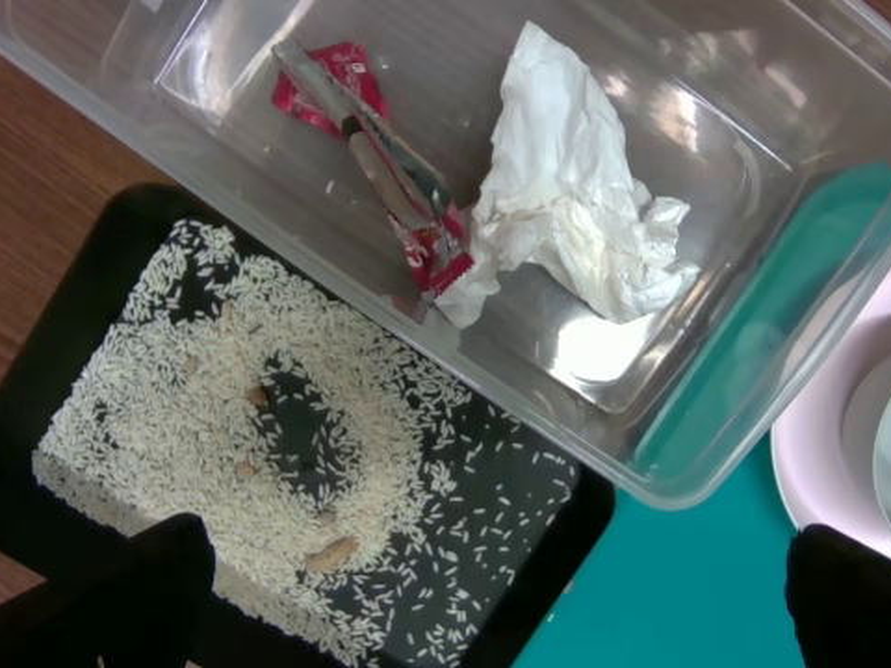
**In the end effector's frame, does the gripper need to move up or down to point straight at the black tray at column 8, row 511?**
down

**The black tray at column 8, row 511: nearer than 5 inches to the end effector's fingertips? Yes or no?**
no

